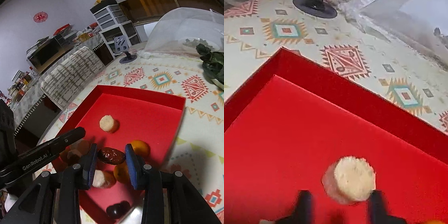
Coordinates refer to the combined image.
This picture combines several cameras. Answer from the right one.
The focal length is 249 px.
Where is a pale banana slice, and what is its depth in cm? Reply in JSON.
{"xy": [351, 184], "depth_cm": 17.0}
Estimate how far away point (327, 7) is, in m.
0.414
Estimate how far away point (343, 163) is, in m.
0.175
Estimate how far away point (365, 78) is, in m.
0.309
